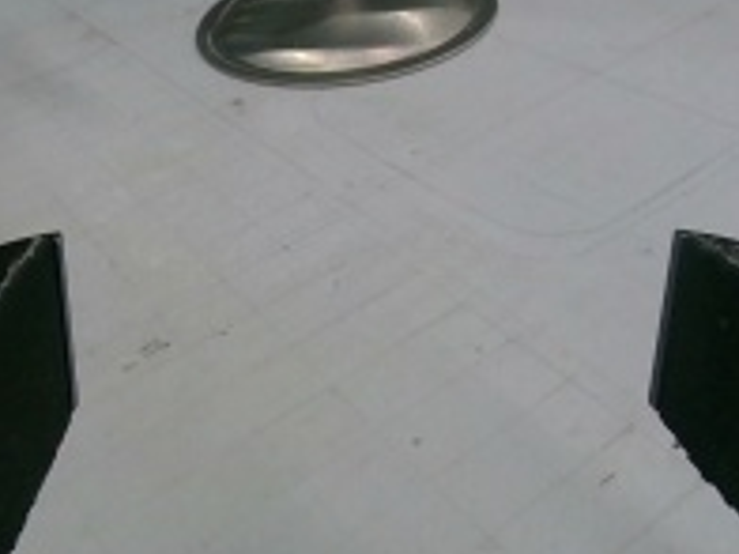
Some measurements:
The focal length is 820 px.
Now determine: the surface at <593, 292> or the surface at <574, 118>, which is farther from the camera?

the surface at <574, 118>

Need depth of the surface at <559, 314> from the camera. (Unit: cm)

roughly 23.6 cm

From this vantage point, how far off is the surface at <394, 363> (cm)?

roughly 22.7 cm

